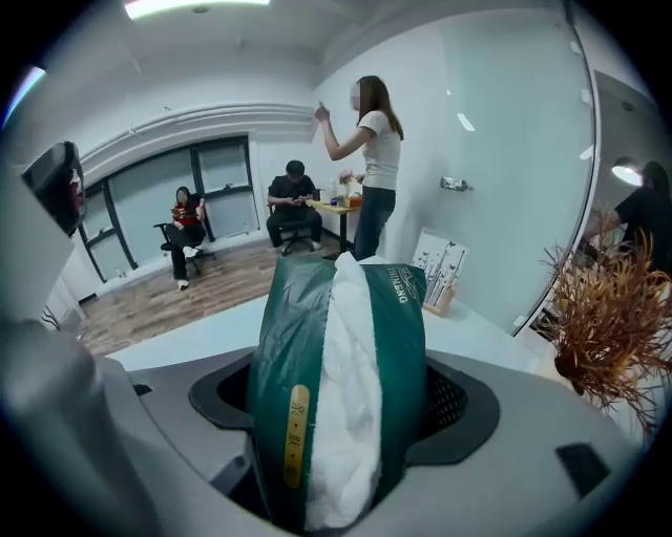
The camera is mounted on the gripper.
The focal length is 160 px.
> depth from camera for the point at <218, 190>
The distance from the camera to the point at <218, 190> is 2086 mm.
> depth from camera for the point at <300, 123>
The distance from the camera to the point at <300, 123> is 2032 mm.
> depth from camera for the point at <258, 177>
The distance from the camera to the point at <258, 177> is 2222 mm.
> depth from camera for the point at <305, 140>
The distance from the camera to the point at <305, 140> is 2247 mm.
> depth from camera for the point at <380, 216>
The distance from the camera to the point at <380, 216> is 1017 mm.
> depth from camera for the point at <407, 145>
The distance from the camera to the point at <407, 145> is 1068 mm.
